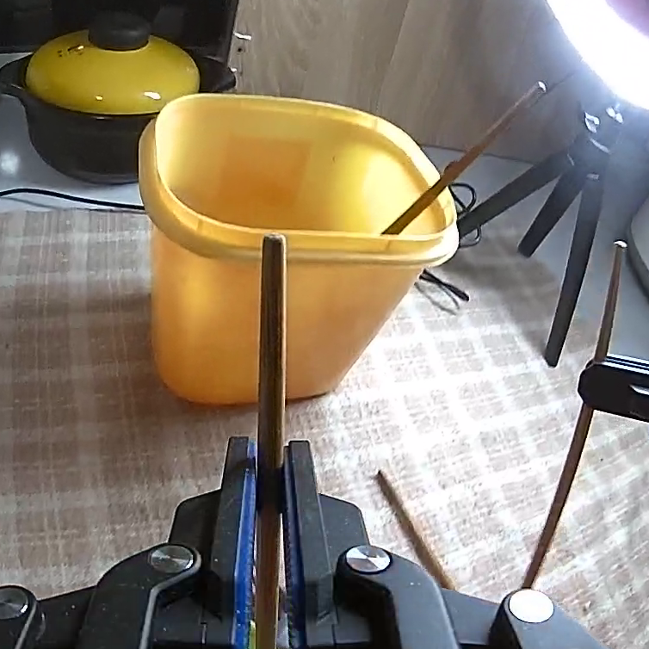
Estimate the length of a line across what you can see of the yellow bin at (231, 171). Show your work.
Real size ~ 13.4 cm
Edges: (152, 254), (456, 231)
Apparent size = sqrt((456 - 152)**2 + (254 - 231)**2) = 305 px
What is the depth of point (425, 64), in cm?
51.0
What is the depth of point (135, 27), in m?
0.358
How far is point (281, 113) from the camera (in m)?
0.271
